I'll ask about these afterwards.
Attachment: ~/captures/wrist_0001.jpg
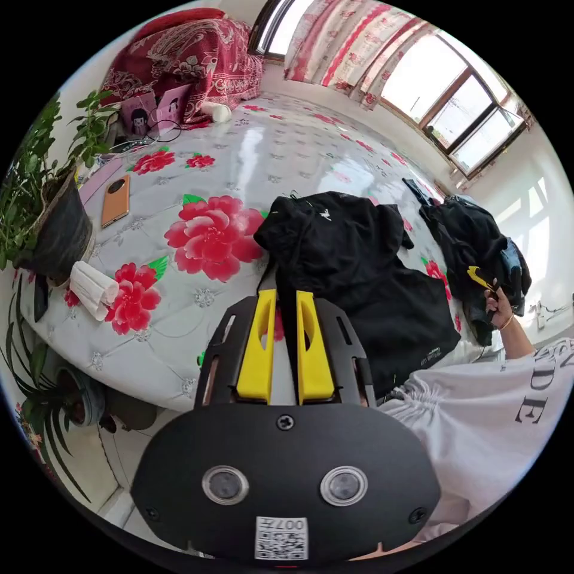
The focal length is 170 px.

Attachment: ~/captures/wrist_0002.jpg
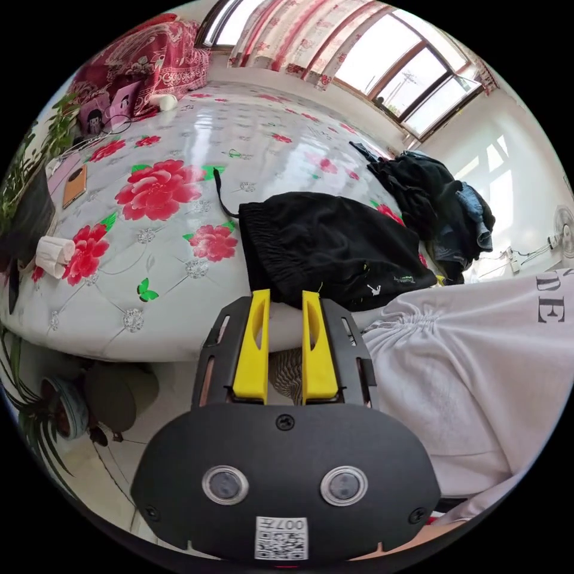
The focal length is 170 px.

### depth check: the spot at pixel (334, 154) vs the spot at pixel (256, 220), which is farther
the spot at pixel (334, 154)

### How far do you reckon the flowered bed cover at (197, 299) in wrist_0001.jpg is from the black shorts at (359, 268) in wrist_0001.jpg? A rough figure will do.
421 millimetres

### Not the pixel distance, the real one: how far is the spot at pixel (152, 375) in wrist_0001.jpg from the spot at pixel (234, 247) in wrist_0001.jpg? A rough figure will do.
333 millimetres

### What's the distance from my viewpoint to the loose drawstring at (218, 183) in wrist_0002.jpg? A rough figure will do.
379 millimetres

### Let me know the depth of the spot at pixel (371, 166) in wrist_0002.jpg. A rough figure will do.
919 millimetres

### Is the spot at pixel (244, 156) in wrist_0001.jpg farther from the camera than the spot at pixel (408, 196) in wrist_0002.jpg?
no

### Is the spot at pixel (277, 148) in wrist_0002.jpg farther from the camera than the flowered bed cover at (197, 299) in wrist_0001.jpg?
yes

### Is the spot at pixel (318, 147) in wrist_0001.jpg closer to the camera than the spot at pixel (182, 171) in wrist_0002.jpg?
no

